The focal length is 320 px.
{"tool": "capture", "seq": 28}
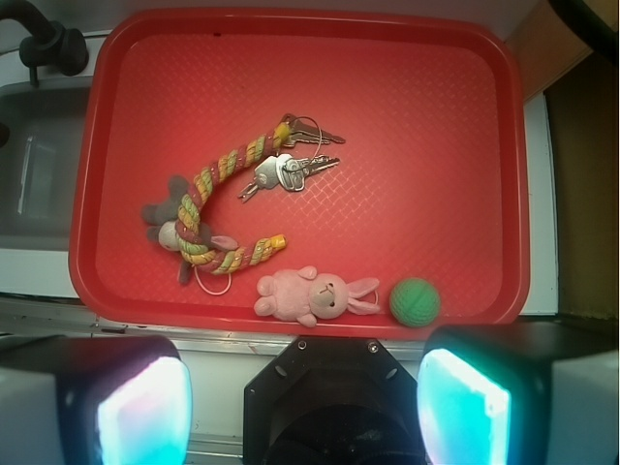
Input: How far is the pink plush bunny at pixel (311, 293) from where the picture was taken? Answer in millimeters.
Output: 266
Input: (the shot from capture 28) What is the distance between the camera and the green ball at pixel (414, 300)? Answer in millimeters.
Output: 261
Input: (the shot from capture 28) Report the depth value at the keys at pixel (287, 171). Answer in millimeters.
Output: 294
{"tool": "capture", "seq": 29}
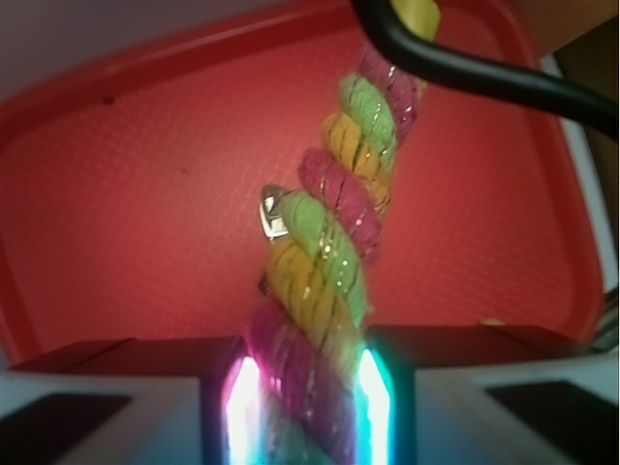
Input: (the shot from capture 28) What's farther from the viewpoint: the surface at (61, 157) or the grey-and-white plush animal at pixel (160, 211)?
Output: surface at (61, 157)
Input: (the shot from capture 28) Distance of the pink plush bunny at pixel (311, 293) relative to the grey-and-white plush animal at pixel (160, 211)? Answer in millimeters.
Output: 144
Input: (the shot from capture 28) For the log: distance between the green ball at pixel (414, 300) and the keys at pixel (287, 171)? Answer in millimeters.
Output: 157
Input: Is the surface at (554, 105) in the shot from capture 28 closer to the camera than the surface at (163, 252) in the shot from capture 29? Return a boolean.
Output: false
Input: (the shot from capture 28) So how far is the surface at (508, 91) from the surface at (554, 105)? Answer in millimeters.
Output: 57
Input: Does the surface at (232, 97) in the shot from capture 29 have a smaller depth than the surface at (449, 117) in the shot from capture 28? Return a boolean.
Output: true
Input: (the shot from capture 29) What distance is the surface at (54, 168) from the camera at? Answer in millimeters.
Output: 197
